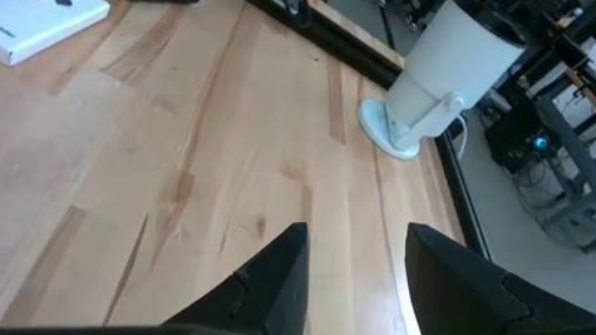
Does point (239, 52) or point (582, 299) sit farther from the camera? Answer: point (582, 299)
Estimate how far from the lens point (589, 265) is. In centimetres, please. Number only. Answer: 294.6
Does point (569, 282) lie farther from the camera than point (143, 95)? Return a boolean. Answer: true
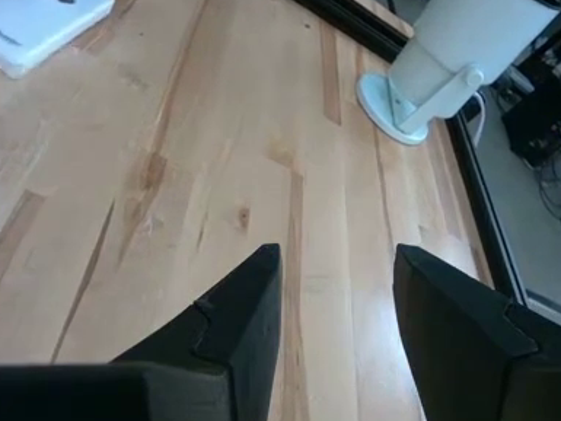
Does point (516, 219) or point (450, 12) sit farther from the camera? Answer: point (516, 219)
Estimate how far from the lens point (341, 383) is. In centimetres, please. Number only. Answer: 29.8
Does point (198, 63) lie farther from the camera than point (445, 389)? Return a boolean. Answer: true
